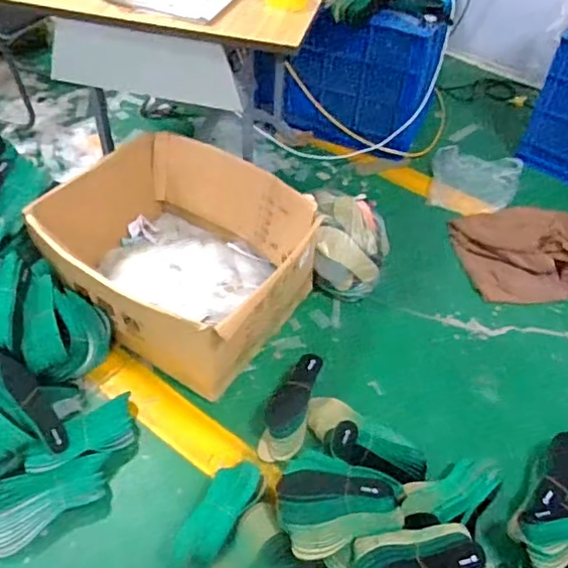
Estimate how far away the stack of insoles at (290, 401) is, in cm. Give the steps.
Endpoints: (304, 354), (277, 462)
Real span: about 30.7 cm
Span in pixels = sqrt((304 - 277)^2 + (462 - 354)^2) = 111 px
Focal length: about 590 px
Depth = focal length * real span / span in pixels = 590 * 30.7 / 111 = 163.2 cm
